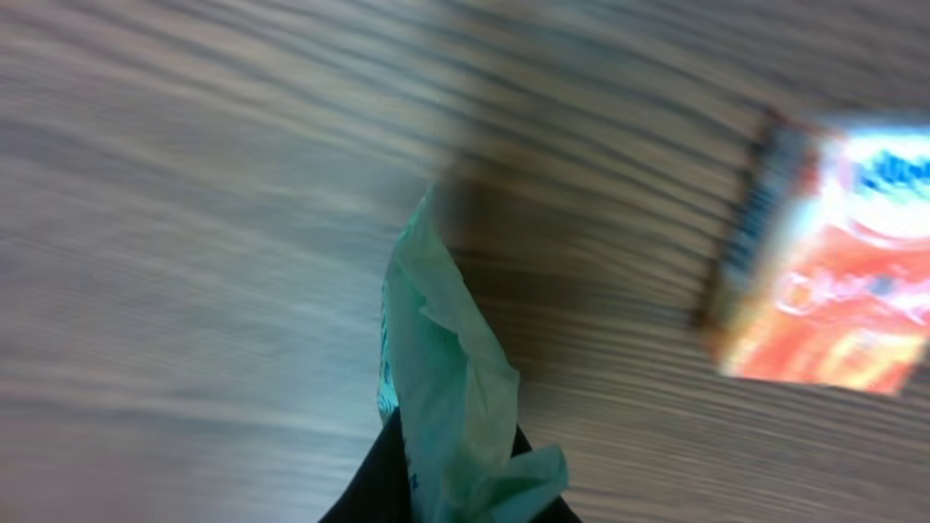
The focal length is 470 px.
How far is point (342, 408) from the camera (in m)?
0.194
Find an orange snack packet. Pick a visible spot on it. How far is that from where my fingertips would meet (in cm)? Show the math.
Where the fingertips would meet: pixel (459, 432), depth ≈ 9.5 cm
Orange snack packet: pixel (818, 318), depth ≈ 14.2 cm
Ahead = object depth - fingertip depth = 14.2 - 9.5 = 4.7 cm
Right of the fingertips ≈ 10.9 cm
Down from the fingertips ≈ -1.7 cm
Straight-line distance = sqrt(ahead^2 + right^2 + down^2) = sqrt(4.7^2 + 10.9^2 + (-1.7)^2) = 12.0 cm
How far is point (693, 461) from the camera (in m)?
0.192
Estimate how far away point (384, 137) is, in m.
0.145
